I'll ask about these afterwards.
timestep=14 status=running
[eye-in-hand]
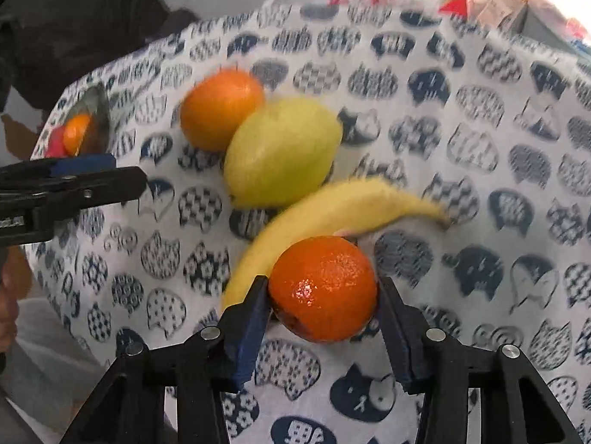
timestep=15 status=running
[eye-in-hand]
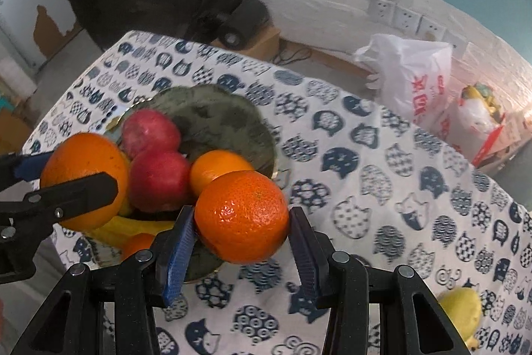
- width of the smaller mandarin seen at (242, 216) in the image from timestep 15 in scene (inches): 1.8
